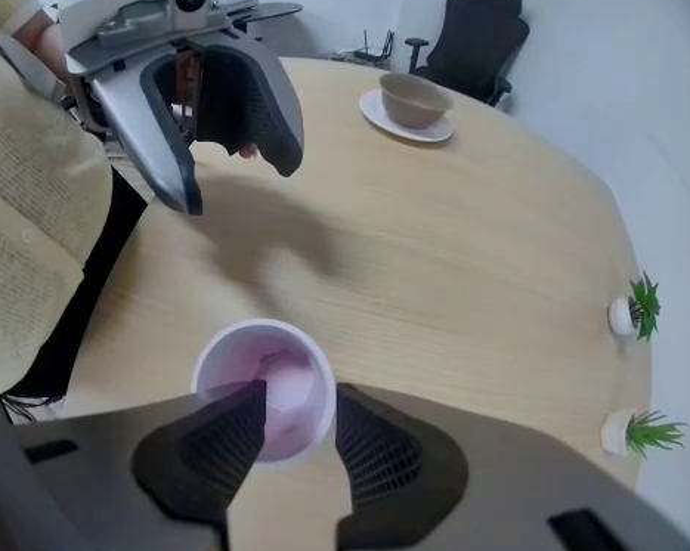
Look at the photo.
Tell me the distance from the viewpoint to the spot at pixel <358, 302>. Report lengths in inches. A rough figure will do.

8 inches

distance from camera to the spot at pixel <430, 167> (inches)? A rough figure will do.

11 inches

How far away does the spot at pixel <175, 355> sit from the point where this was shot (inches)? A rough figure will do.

6 inches

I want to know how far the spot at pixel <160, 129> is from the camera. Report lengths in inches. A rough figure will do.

3 inches

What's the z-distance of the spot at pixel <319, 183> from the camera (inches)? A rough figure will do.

10 inches

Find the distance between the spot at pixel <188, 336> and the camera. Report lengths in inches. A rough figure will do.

7 inches

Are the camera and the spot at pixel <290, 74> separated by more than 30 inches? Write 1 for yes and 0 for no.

0

